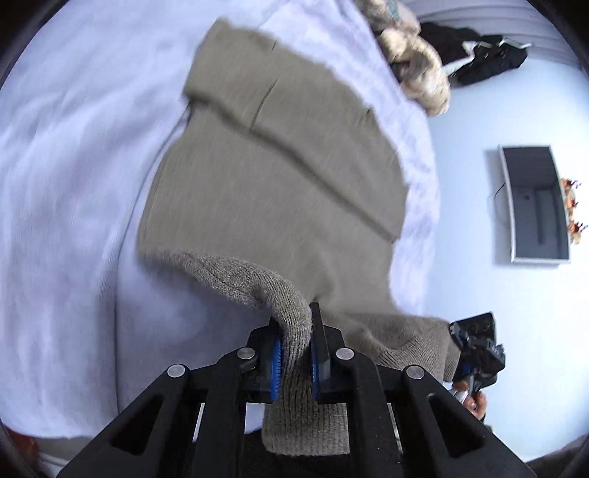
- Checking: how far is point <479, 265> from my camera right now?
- Point <479, 265> is at a depth of 40.6 in.
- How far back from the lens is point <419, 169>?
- Point <419, 169> lies at roughly 21.4 in from the camera.
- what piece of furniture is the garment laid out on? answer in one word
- bed
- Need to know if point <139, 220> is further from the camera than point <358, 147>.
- no
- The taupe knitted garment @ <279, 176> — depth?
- The taupe knitted garment @ <279, 176> sits 10.5 in from the camera.
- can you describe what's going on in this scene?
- a grey-brown knitted garment is spread out on pale lavender-white bedding, and black gripper jaws in the foreground are holding part of it. another black gripper on the right is also holding the fabric. there's a pale blue wall with a dark screen on it in the background.
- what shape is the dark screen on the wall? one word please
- rectangular
